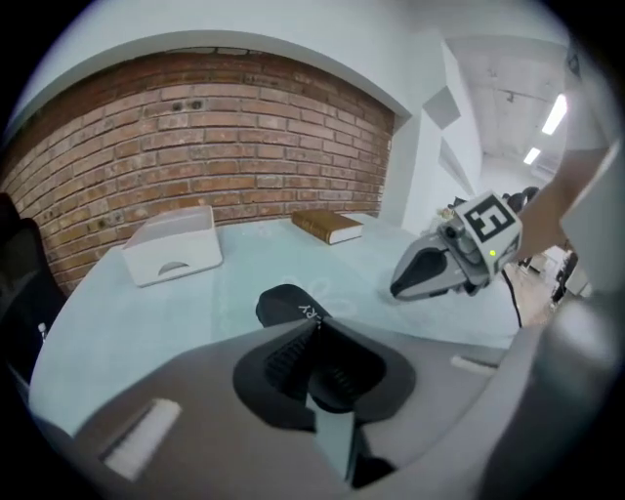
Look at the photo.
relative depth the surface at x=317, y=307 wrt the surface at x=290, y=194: -18.8 inches
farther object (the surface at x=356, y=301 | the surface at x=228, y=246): the surface at x=228, y=246
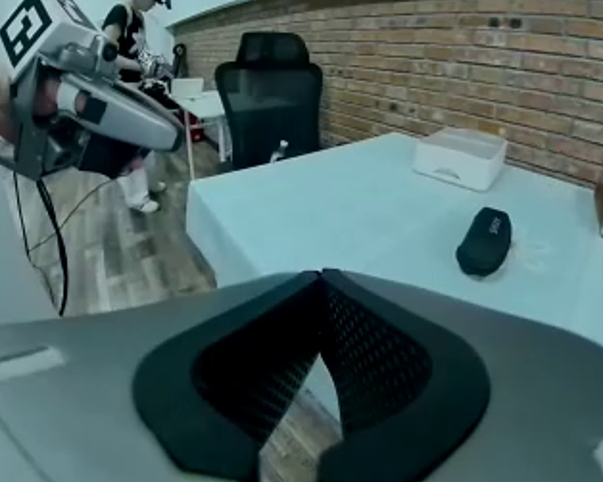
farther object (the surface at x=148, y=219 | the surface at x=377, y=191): the surface at x=148, y=219
